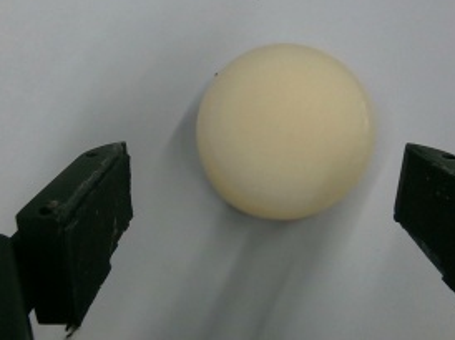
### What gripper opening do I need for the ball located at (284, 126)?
6.8cm.

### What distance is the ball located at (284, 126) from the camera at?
13.2cm.

